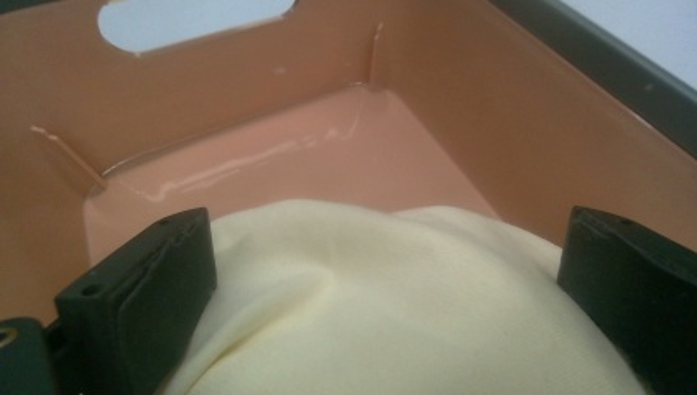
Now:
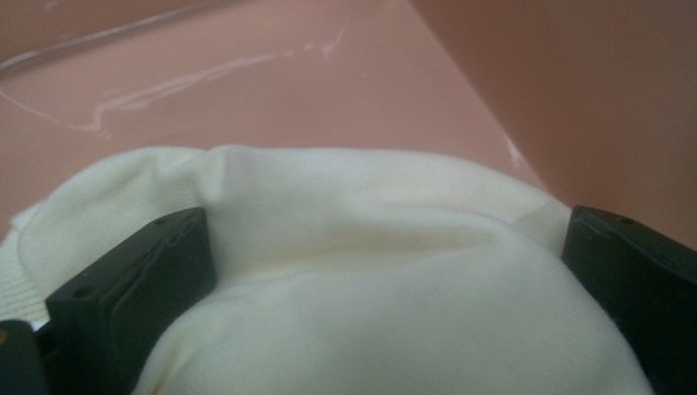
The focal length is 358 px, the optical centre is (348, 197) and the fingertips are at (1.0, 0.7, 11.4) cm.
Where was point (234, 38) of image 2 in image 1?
[274, 134]
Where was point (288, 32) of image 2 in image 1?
[314, 127]
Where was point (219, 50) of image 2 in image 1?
[263, 143]
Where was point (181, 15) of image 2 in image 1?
[237, 120]
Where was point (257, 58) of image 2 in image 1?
[291, 147]
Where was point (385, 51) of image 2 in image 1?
[388, 140]
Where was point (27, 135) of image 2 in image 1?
[128, 208]
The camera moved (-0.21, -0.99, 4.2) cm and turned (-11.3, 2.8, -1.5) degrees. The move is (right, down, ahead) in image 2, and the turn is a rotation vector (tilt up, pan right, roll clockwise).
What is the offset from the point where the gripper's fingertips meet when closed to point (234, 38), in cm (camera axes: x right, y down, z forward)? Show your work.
In image 1: (274, 134)
Lens distortion: small, but the point shifts too little to triangulate reliably
Depth ~ 14.6 cm
Right of the camera = (x - centre x) * depth / focal length = (234 - 348) * 14.6 / 358 = -4.6 cm
Down from the camera = (y - centre y) * depth / focal length = (38 - 197) * 14.6 / 358 = -6.5 cm
Offset = (right, down, depth) - fingertips = (-4.6, -6.5, 14.6) - (1.0, 0.7, 11.4) = (-5.6, -7.2, 3.2) cm
Between the fingers? no
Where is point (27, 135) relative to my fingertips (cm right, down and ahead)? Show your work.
In image 1: (128, 208)
Lens distortion: small
Corrected for the turn = (128, 208) rotated by (11.3, -2.8, 1.5) degrees = (100, 130)
Parallax in x = 100 - 27 = 73 px
Pixels from centre = 100 - 348 = -248 px
Depth = (focal length * move right - pixels from centre * move ahead) / parallax = (358 * (-0.21) - (-248) * 4.2) / 73 = (-75.18 - (-1041.6)) / 73 = 966.42 / 73 = 13.2 cm
Right of the camera ~ -12.0 cm
Down from the camera ~ -2.3 cm
Offset = (right, down, depth) - fingertips = (-12.0, -2.3, 13.2) - (1.0, 0.7, 11.4) = (-13.0, -3.0, 1.8) cm
Between the fingers? no
